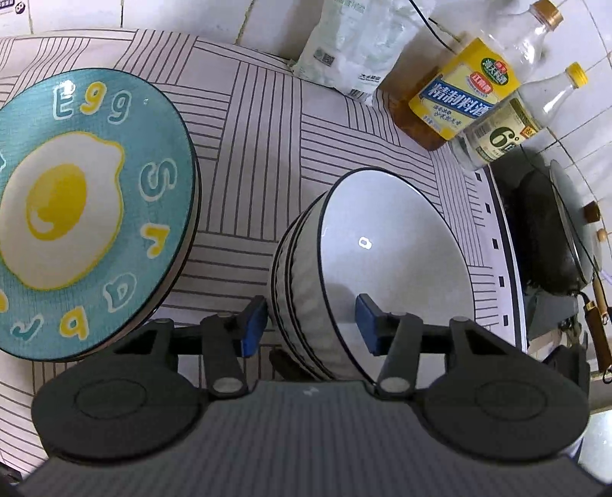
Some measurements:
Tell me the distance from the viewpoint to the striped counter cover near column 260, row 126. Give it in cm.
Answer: 24.3 centimeters
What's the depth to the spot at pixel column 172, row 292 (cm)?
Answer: 17.0 centimeters
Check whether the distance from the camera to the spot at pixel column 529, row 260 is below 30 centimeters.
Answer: no
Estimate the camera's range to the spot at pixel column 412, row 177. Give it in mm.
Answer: 310 millimeters
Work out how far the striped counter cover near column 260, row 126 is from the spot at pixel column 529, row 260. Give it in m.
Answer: 0.454 meters
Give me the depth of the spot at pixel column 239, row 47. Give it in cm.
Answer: 25.0 centimeters
